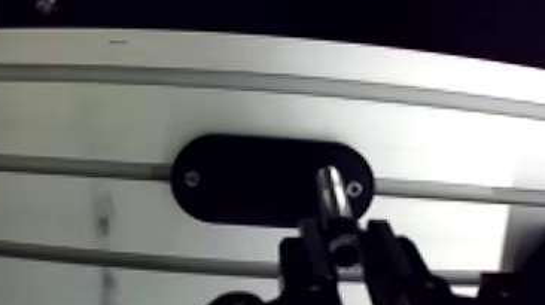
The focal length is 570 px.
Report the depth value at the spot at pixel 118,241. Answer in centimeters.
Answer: roughly 29.9 cm
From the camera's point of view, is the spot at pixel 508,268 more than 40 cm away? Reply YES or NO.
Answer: NO
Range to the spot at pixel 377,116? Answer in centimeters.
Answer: roughly 29.6 cm
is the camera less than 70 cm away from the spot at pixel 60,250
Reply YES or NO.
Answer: YES
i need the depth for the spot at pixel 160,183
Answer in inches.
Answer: roughly 11.6 in
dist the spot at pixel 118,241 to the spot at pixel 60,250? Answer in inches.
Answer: roughly 1.5 in
